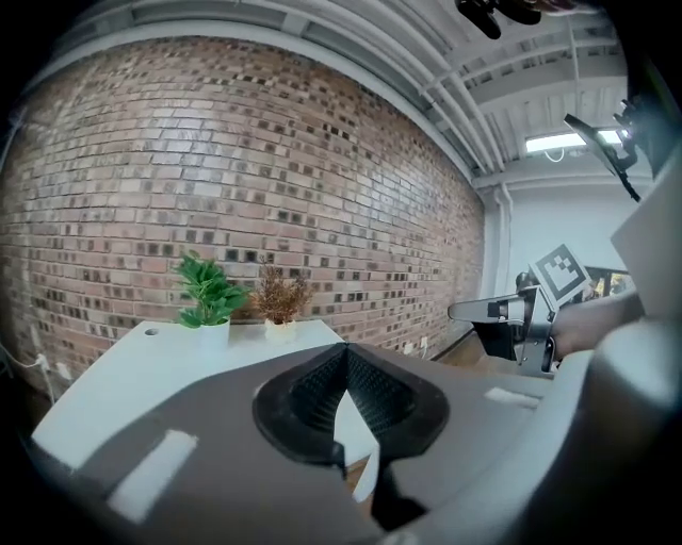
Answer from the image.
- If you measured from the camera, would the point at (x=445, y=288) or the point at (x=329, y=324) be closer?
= point at (x=329, y=324)
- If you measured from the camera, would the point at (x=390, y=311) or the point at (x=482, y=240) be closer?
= point at (x=390, y=311)
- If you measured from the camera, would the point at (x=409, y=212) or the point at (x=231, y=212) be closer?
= point at (x=231, y=212)
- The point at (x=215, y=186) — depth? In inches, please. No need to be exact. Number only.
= 19
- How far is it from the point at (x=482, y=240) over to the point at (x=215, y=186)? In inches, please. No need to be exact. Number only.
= 130
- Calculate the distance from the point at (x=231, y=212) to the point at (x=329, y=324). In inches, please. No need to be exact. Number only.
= 27
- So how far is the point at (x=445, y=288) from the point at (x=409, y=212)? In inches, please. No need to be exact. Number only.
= 37
